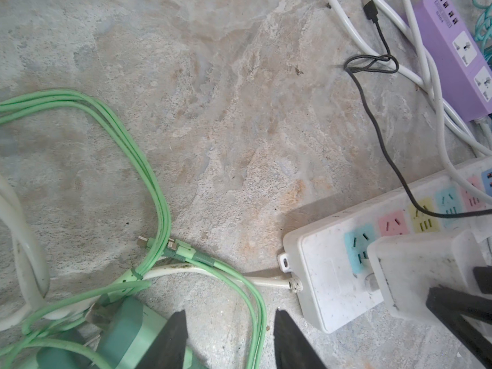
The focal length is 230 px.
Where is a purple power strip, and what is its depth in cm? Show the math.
Location: (472, 90)
Edges: (421, 0), (485, 115)
Apparent size = sqrt((485 - 421)**2 + (115 - 0)**2) = 132 px
Real size ~ 15.3 cm
Distance = focal length * real size / apparent size = 230 * 15.3 / 132 = 26.7 cm
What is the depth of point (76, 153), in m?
0.177
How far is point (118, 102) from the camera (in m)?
0.190
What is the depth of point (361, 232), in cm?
21.0
